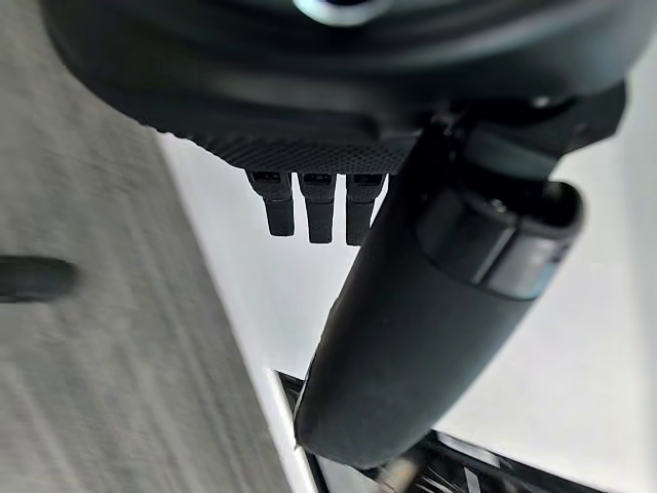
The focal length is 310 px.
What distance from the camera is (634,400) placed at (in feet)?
0.71

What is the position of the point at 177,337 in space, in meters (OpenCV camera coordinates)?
(-0.347, 0.157, 0.643)

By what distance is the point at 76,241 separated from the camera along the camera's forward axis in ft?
1.77

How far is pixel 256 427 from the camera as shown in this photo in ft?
2.50

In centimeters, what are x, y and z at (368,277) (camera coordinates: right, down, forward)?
(0.4, 0.2, 4.6)

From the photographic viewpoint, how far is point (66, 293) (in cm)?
52.5

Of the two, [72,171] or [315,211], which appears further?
[72,171]

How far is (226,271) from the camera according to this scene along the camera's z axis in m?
0.65

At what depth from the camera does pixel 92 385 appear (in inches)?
21.51

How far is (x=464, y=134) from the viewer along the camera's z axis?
0.04 meters

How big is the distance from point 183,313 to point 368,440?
2.266 feet

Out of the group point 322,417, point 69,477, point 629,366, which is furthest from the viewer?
point 69,477

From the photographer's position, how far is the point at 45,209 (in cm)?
51.4

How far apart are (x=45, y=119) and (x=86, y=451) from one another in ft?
1.91

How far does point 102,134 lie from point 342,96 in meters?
0.73

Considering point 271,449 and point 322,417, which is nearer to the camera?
point 322,417

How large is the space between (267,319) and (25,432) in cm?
41.9

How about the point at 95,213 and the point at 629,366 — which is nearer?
the point at 629,366

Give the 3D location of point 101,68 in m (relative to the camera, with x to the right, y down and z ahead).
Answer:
(-0.034, -0.027, 0.043)

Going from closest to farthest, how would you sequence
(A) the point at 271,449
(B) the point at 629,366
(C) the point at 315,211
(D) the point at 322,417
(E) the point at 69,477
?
(D) the point at 322,417
(C) the point at 315,211
(B) the point at 629,366
(E) the point at 69,477
(A) the point at 271,449

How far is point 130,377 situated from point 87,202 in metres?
0.33

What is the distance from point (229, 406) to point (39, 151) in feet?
2.02

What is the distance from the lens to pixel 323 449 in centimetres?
6.7
